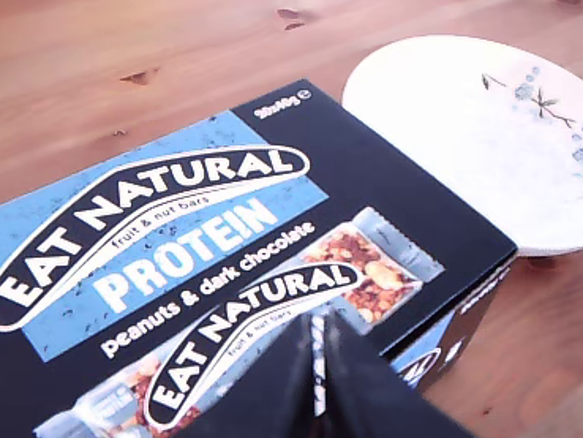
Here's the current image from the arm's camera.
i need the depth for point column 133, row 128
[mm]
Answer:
448 mm
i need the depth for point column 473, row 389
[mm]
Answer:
364 mm
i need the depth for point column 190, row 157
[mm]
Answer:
313 mm
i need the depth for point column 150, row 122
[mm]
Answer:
455 mm
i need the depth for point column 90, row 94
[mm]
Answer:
463 mm
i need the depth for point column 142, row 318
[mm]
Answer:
256 mm
